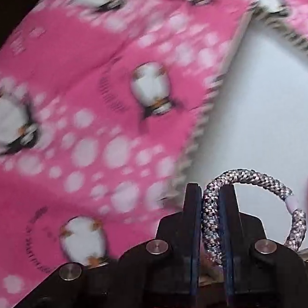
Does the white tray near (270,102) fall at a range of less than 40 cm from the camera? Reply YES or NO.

YES

